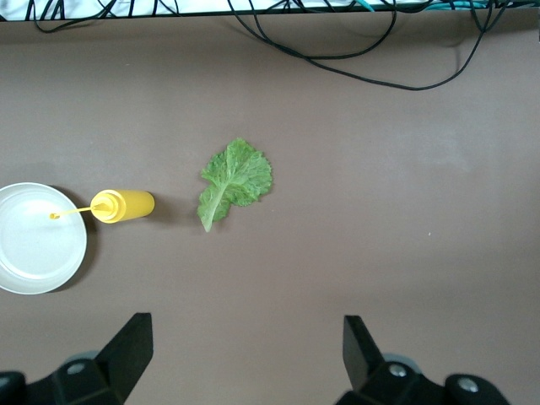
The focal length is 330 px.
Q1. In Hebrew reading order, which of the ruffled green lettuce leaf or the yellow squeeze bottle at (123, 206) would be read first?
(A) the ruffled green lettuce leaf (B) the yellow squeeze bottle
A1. A

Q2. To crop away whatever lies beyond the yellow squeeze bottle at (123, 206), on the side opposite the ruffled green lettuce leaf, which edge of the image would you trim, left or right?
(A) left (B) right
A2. A

